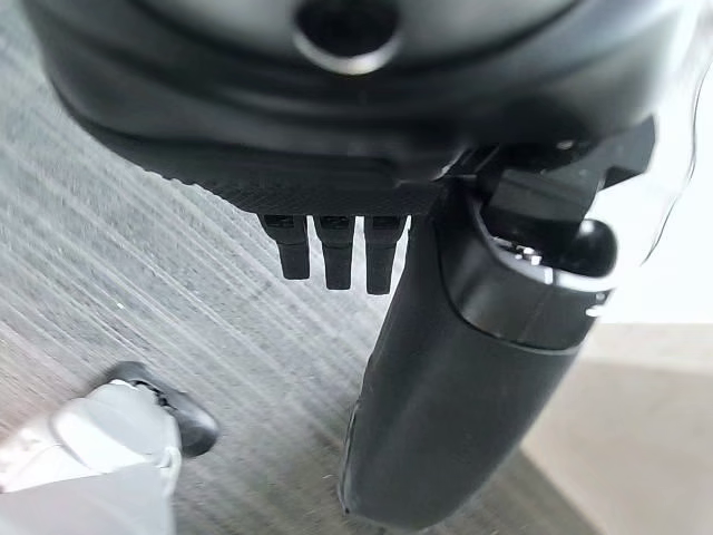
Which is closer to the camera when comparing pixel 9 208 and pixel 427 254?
pixel 427 254

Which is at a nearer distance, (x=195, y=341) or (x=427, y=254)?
(x=427, y=254)

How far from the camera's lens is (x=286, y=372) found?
1.843 ft

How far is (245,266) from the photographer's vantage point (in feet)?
1.79

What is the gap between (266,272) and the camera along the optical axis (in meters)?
0.56

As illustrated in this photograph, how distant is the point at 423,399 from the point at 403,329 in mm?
14

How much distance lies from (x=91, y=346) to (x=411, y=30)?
612mm

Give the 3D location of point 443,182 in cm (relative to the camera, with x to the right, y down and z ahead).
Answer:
(1.4, -2.0, 6.7)

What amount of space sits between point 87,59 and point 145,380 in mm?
574

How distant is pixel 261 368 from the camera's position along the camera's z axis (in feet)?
1.80

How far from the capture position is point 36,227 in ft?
1.52

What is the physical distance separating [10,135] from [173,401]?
0.43 m

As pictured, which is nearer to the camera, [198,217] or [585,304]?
[585,304]

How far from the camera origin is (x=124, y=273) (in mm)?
495

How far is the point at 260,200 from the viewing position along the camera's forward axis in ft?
0.27

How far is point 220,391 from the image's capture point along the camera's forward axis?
52.9cm

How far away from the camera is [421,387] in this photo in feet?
0.21

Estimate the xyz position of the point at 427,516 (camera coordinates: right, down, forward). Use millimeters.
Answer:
(13, 56, 81)

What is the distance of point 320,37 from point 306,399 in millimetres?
587

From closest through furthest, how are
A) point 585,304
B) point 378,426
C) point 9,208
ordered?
point 585,304 < point 378,426 < point 9,208

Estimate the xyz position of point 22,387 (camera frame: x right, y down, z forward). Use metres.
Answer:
(-0.478, 0.145, 0.456)

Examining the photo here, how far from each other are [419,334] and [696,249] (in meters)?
1.25

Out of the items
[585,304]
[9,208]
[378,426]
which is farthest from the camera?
[9,208]
